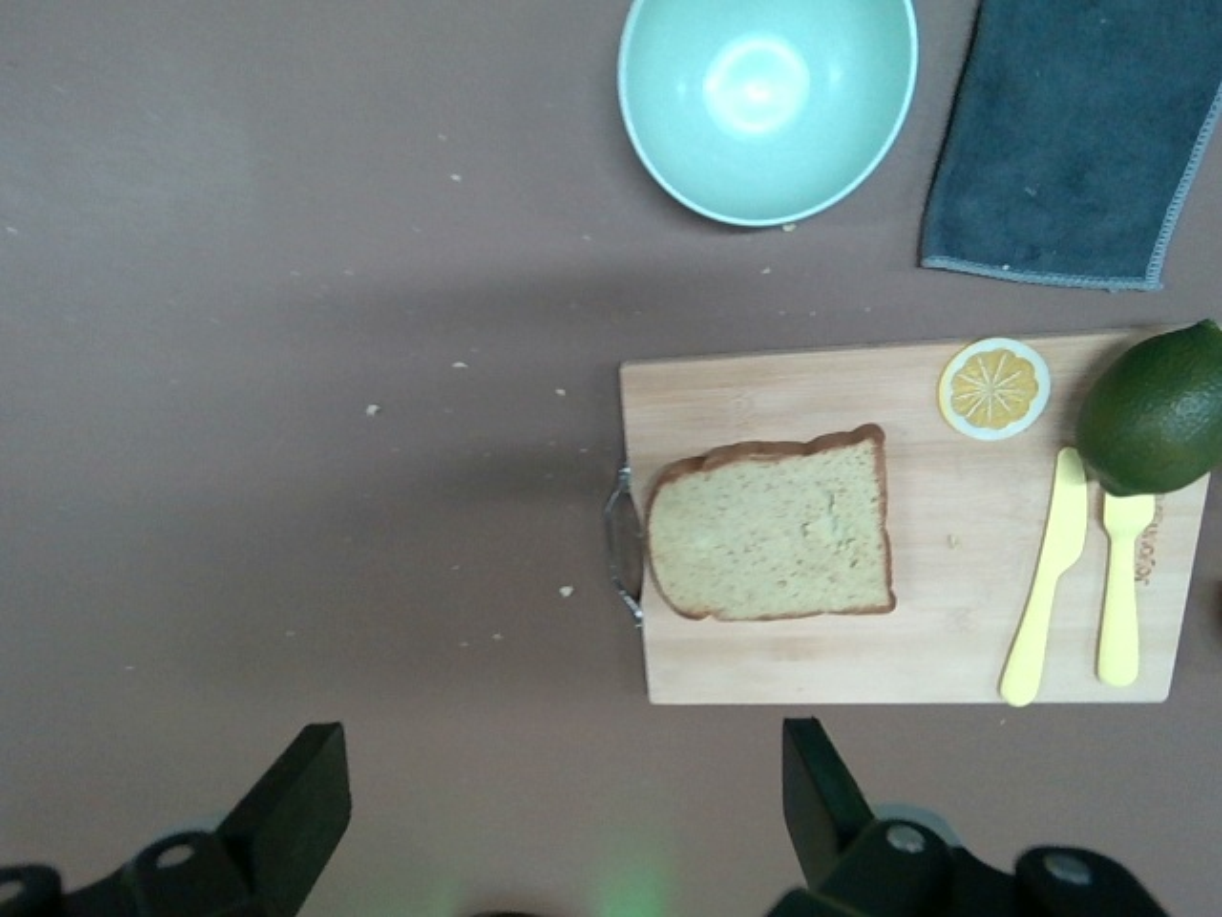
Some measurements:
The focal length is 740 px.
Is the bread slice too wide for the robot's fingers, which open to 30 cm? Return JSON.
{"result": false}

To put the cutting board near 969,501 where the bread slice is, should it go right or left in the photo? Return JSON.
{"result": "left"}

